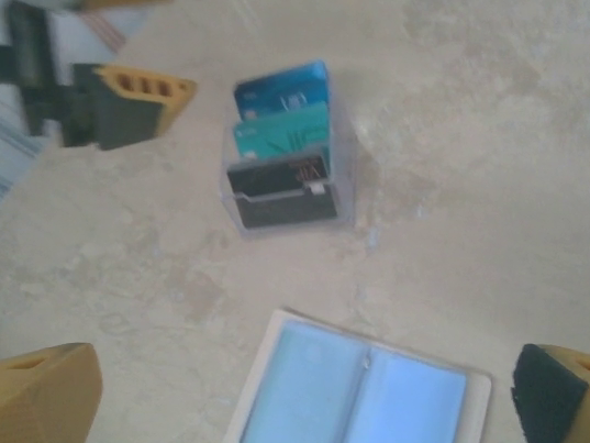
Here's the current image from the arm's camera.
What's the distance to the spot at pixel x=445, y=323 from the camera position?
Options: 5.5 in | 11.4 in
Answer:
11.4 in
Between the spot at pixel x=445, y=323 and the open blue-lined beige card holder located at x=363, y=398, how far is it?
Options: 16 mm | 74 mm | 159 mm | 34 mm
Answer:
74 mm
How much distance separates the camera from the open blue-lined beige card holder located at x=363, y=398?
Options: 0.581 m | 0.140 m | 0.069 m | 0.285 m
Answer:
0.285 m
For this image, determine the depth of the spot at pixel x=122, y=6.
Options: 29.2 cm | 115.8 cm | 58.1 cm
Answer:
29.2 cm
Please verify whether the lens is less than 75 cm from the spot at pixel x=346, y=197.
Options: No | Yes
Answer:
Yes
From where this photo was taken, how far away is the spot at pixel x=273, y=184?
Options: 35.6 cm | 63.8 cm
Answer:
35.6 cm
